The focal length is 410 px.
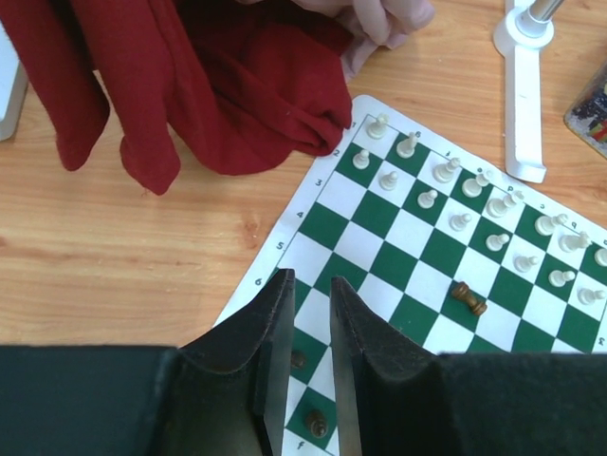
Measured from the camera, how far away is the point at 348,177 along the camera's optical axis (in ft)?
1.303

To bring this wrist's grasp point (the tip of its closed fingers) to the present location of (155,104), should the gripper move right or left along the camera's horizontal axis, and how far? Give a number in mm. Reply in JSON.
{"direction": "left", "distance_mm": 80}

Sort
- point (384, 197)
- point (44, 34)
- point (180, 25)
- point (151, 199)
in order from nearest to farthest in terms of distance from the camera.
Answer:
point (44, 34) → point (180, 25) → point (151, 199) → point (384, 197)

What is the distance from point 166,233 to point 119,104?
0.562 feet

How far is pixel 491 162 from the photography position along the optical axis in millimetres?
421

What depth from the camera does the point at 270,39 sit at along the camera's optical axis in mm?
370

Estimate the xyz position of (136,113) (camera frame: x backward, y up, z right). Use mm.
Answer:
(-213, 59, -87)

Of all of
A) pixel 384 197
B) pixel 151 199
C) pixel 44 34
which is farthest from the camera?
pixel 384 197

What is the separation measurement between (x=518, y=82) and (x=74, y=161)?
42.7 cm

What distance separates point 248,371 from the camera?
0.065 metres

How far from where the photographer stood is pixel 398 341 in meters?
0.086

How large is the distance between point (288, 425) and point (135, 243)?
0.201 metres

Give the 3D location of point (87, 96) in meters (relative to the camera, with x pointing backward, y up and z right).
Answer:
(-0.212, 0.067, -0.111)

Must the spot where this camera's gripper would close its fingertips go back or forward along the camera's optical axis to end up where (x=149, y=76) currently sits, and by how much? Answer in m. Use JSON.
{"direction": "forward", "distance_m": 0.053}

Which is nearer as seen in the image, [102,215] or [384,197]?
[102,215]

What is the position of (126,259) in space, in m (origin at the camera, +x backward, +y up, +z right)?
(-0.354, -0.027, -0.152)

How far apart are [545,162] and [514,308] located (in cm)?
16.5

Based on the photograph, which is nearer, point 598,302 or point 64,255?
point 64,255

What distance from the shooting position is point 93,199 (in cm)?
36.5

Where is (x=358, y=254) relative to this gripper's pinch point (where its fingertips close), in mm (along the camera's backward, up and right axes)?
(-227, -4, 48)

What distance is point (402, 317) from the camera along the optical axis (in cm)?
36.3

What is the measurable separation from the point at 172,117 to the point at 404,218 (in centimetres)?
23.2

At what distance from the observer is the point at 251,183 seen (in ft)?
1.265

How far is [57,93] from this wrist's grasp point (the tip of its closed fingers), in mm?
144

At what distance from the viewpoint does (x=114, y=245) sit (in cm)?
35.6

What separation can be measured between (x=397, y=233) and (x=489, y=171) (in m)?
0.124

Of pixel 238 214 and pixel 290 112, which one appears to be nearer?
pixel 290 112
